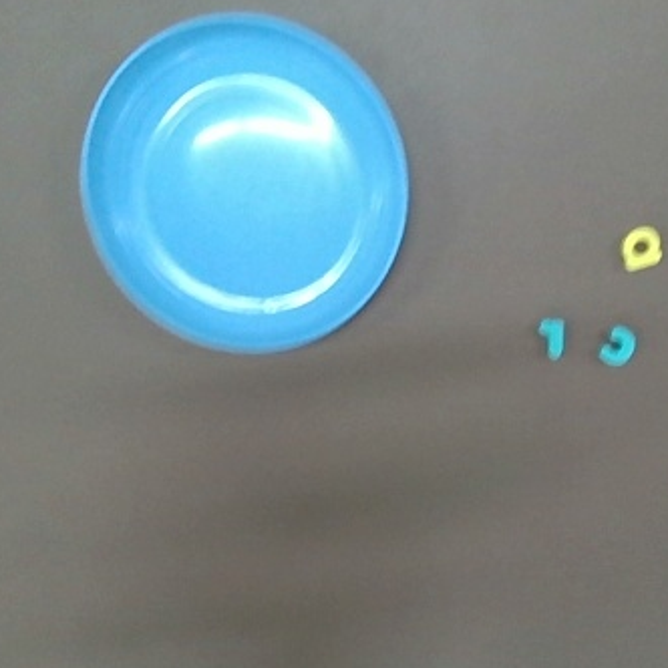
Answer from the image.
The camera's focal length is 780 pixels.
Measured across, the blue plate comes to 19.8cm.
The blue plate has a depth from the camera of 49.1cm.
